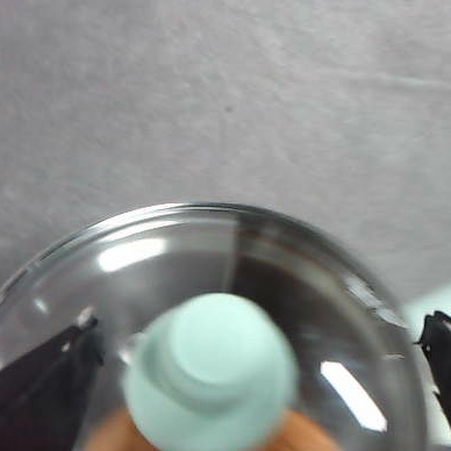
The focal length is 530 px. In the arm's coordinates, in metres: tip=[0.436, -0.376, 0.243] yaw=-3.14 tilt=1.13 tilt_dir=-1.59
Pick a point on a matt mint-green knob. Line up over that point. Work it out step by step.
Matt mint-green knob: pixel (213, 377)
Spot straight below the gripper: (262, 387)
Gap right in the image ≈ -0.013 m
Gap up in the image ≈ -0.002 m
Image right, in the arm's axes = (cos(yaw), sin(yaw)) = (cos(-3.14), sin(-3.14)) = (-1.000, -0.002)
Image up, in the arm's axes = (-sin(yaw), cos(yaw)) = (0.002, -1.000)
Move = gap right × image right + gap up × image up = -0.013 × (-1.000, -0.002) + (-0.002) × (0.002, -1.000) = (0.013, 0.002) m
Target = tip + move = (0.436, -0.376) + (0.013, 0.002) = (0.449, -0.374) m
Distance to move = √(0.013² + 0.002²) = 0.013 m
Already lined up (within 0.02 m)? 0.013 < 0.02, so yes
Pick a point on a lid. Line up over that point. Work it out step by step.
Lid: pixel (190, 331)
Spot straight below the gripper: (262, 387)
Gap right in the image ≈ -0.020 m
Gap up in the image ≈ 0.008 m
Image right, in the arm's axes = (cos(yaw), sin(yaw)) = (cos(-3.14), sin(-3.14)) = (-1.000, -0.002)
Image up, in the arm's axes = (-sin(yaw), cos(yaw)) = (0.002, -1.000)
Move = gap right × image right + gap up × image up = -0.020 × (-1.000, -0.002) + 0.008 × (0.002, -1.000) = (0.020, -0.008) m
Target = tip + move = (0.436, -0.376) + (0.020, -0.008) = (0.456, -0.384) m
Distance to move = √(0.020² + (-0.008)²) = 0.022 m
Already lined up (within 0.02 m)? 0.022 ≥ 0.02, so no
